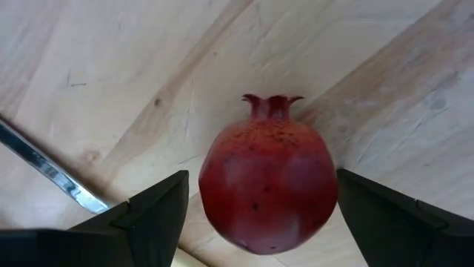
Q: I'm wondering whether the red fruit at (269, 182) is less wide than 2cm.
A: No.
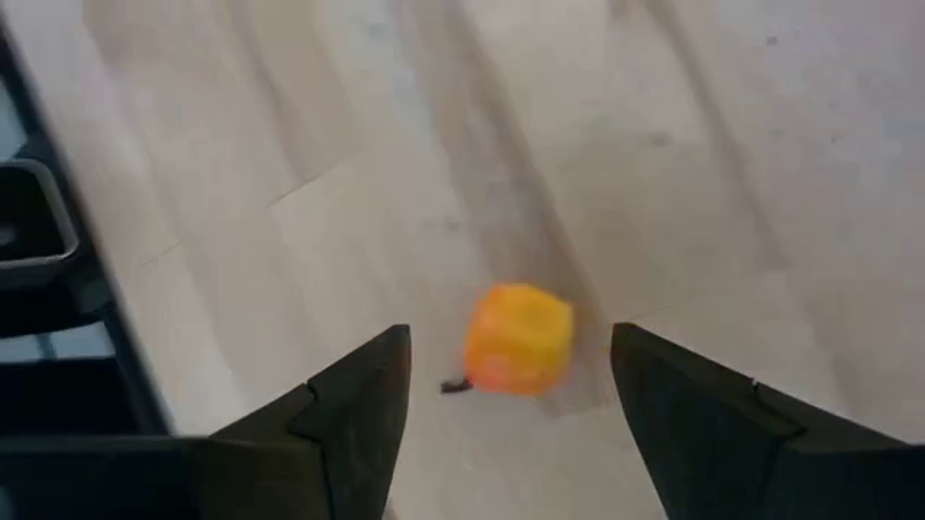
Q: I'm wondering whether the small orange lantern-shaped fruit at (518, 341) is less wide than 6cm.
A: Yes.
